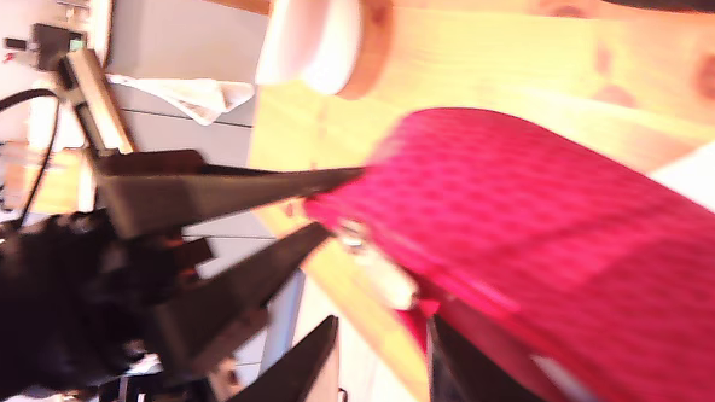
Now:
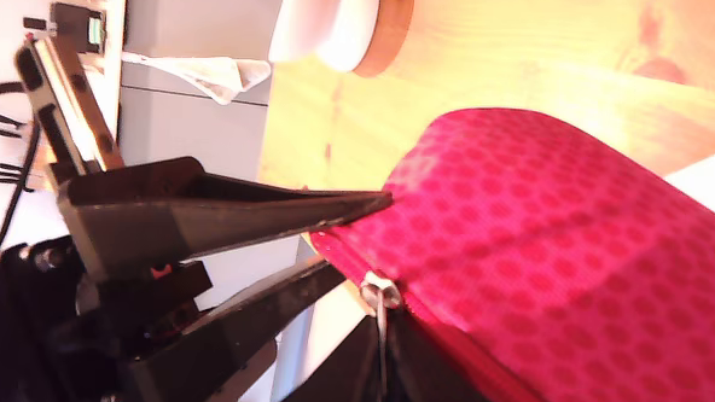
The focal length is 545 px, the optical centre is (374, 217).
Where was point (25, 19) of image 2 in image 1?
[6, 40]
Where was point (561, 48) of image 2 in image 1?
[527, 75]
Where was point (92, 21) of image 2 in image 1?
[74, 42]
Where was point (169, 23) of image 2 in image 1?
[152, 45]
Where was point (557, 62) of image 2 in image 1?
[524, 87]
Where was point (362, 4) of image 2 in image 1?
[345, 31]
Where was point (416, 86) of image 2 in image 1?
[396, 108]
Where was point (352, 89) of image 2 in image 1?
[336, 111]
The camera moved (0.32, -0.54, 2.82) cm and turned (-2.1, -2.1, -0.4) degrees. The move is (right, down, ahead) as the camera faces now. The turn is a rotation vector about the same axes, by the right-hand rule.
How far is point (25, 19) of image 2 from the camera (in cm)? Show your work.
Match in image 1: (6, 40)
Lens distortion: small
Without the rotation = (6, 40) rotated by (2.1, 2.1, 0.4) degrees = (31, 20)
Disparity in x = 31 - 25 = 6 px, too small to triangulate
Depth ≈ 193.4 cm
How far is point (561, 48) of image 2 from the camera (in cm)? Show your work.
Match in image 1: (527, 75)
Lens distortion: small
Without the rotation = (527, 75) rotated by (2.1, 2.1, 0.4) degrees = (552, 53)
Disparity in x = 552 - 561 = -9 px, too small to triangulate
Depth ≈ 34.0 cm
